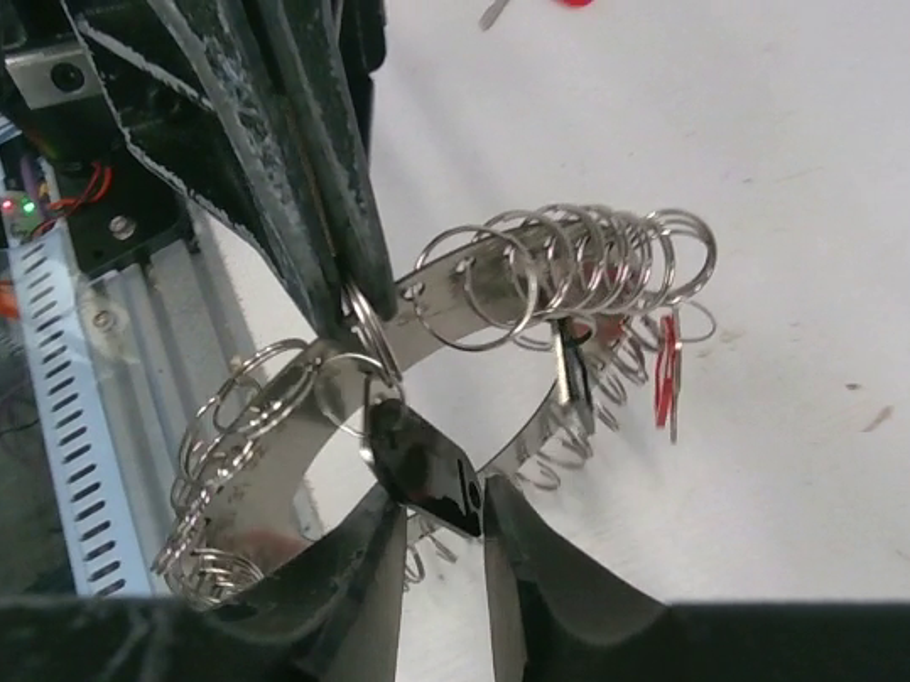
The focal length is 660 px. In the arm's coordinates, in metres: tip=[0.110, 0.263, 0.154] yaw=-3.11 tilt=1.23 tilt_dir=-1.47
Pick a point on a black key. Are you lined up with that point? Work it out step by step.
Black key: pixel (424, 478)
Going straight down, the gripper lands at: (445, 487)
Offset right in the picture ≈ 0.000 m
Offset up in the picture ≈ -0.003 m
Picture right, in the arm's axes = (cos(yaw), sin(yaw)) = (cos(-3.11), sin(-3.11)) = (-1.000, -0.032)
Picture up, in the arm's axes = (-sin(yaw), cos(yaw)) = (0.032, -1.000)
Move = offset right × picture right + offset up × picture up = 0.000 × (-1.000, -0.032) + (-0.003) × (0.032, -1.000) = (0.000, 0.003) m
New position = tip + move = (0.110, 0.263) + (0.000, 0.003) = (0.110, 0.266) m
Length of the move = √(0.000² + 0.003²) = 0.003 m
Lined up (within 0.02 m)? 0.003 < 0.02, so yes
